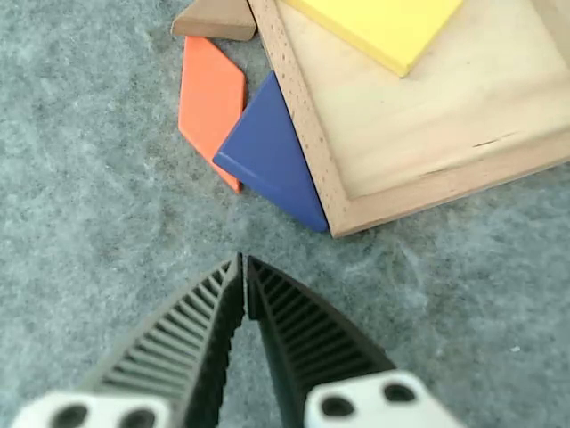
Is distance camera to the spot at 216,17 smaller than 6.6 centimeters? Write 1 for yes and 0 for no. 0
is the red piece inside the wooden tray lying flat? The piece inside the tray is yellow, not red, and it looks to be lying flat.
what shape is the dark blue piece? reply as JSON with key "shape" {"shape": "triangle"}
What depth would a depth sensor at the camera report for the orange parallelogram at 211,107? 14.8 centimeters
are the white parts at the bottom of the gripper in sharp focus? No, the white parts at the bottom edge look blurry.
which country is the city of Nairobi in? Kenya
